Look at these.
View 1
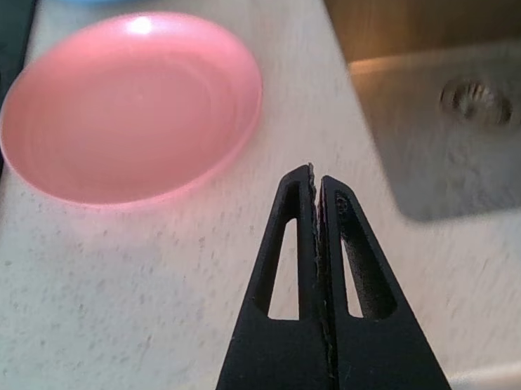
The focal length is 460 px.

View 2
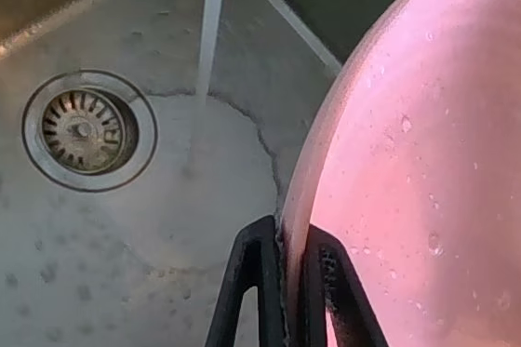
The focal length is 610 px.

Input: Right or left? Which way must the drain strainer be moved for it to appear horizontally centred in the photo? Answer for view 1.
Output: left
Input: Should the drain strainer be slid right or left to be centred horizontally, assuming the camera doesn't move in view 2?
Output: right
